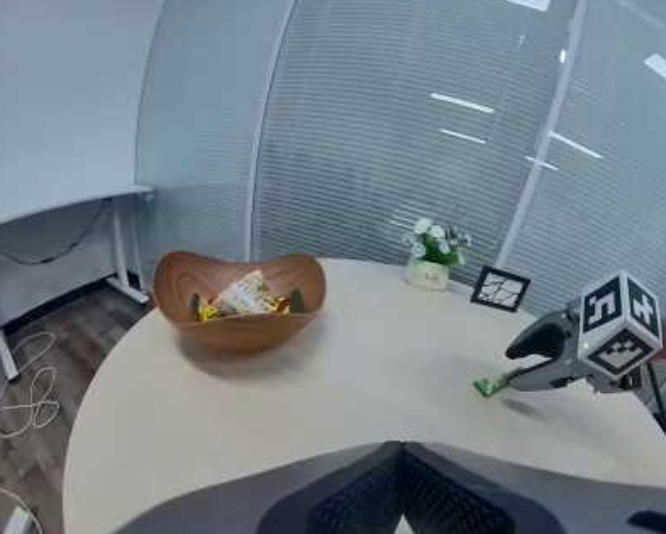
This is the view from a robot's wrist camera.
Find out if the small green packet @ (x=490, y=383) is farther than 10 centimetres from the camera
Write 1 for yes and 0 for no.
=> 1
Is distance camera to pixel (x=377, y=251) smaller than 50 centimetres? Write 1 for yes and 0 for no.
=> 0
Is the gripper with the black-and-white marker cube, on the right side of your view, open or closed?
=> Mostly closed, at the green packet
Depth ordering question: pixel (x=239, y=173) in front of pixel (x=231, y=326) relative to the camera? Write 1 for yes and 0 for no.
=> 0
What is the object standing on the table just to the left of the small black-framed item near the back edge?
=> It is a small white pot holding white flowers and green leaves.
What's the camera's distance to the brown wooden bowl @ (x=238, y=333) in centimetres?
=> approx. 26.1 centimetres
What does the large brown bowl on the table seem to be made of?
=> It seems to be made of wood, as it has a visible grain.
